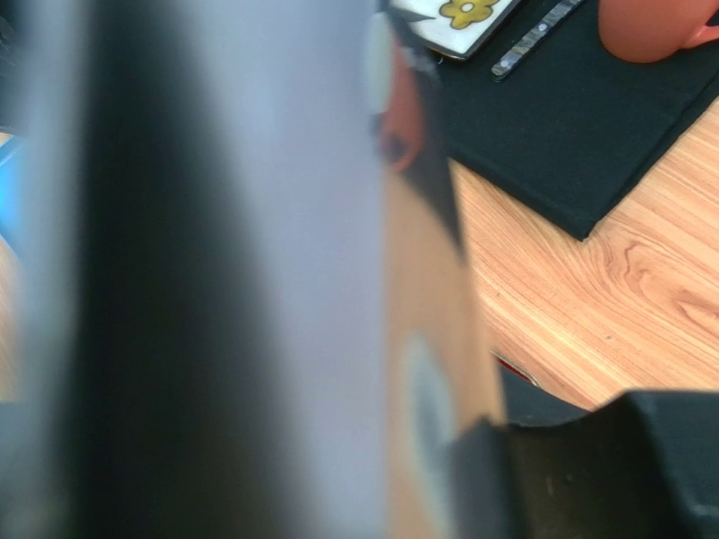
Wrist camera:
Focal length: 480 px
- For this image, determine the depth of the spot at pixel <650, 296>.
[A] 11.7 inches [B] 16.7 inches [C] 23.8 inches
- [A] 11.7 inches
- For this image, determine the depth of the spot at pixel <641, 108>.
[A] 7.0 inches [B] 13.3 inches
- [B] 13.3 inches
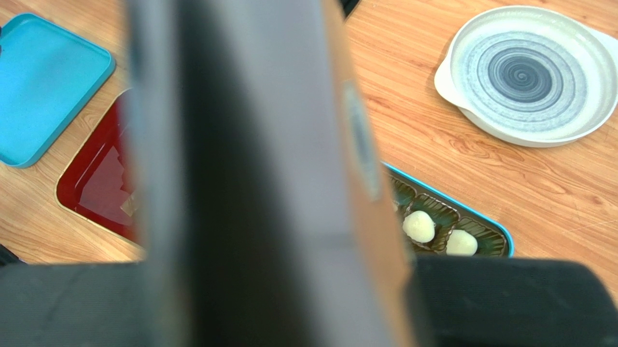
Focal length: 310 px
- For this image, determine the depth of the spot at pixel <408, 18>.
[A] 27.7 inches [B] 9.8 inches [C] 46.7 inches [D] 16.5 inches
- [D] 16.5 inches
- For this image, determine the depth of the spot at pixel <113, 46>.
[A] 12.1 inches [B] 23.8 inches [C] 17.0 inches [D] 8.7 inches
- [C] 17.0 inches
